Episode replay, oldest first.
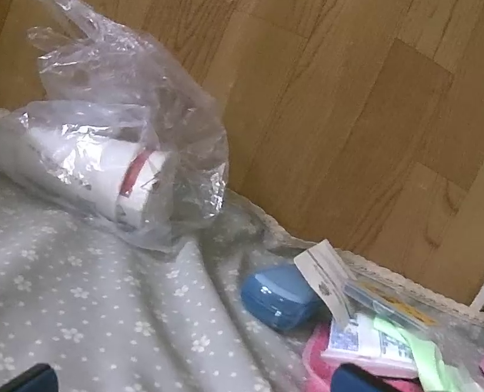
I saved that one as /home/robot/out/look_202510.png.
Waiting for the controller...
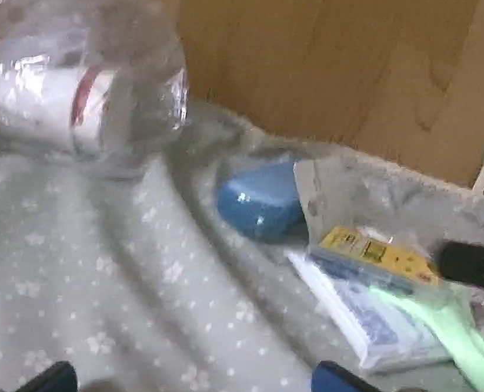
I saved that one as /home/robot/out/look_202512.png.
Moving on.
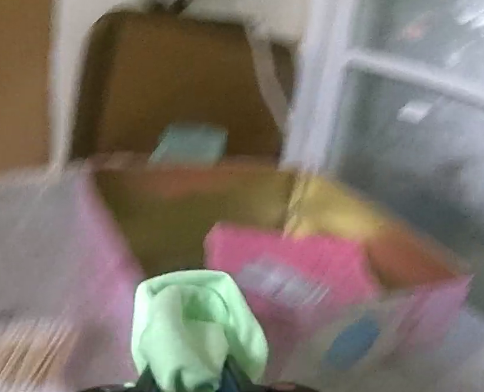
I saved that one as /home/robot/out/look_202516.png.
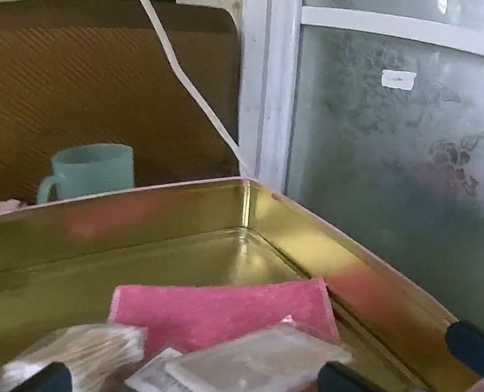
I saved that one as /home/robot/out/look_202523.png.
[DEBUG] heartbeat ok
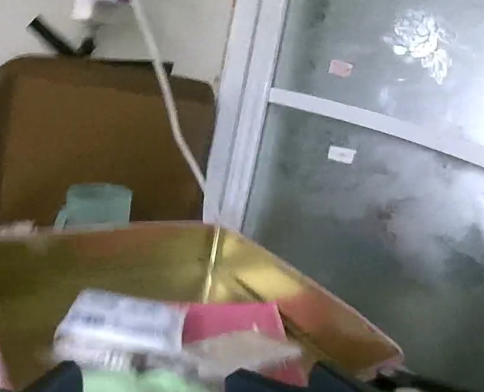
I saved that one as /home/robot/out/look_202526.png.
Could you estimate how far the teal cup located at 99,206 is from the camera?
Approx. 483 millimetres

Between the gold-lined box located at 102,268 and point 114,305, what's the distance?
Approx. 122 millimetres

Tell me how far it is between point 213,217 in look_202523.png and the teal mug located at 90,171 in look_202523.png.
Approx. 126 millimetres

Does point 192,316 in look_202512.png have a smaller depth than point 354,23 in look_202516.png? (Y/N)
Y

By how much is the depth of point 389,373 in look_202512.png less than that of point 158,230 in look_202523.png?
201 millimetres

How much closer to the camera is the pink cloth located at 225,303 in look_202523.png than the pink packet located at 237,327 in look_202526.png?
91 millimetres

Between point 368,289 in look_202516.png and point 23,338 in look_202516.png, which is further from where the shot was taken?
Point 368,289 in look_202516.png

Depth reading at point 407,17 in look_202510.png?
Approx. 448 millimetres

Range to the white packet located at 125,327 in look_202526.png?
Approx. 330 millimetres

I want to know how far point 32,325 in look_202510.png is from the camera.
Approx. 197 millimetres

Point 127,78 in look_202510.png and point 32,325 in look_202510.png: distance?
Approx. 274 millimetres

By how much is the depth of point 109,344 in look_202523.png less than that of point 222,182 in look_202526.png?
457 millimetres

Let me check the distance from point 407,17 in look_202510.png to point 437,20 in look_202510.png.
Approx. 38 millimetres

